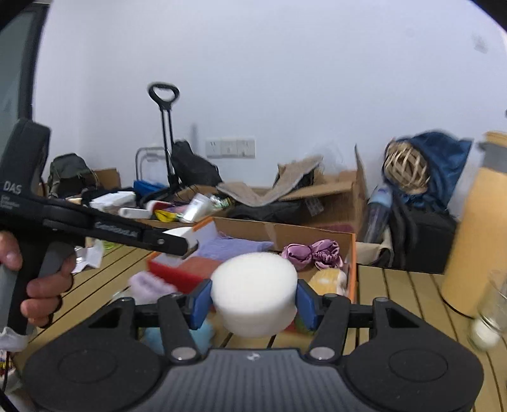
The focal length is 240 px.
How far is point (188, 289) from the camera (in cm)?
34.2
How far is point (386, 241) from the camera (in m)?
0.503
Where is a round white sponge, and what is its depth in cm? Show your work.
Location: (254, 286)
Endpoints: (211, 294), (295, 294)
Size in the image = 295 - 211 = 84 px
Actual size ~ 4.5 cm
Distance = focal length * actual size / size in the image = 240 * 4.5 / 84 = 12.9 cm
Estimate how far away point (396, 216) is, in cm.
49.1
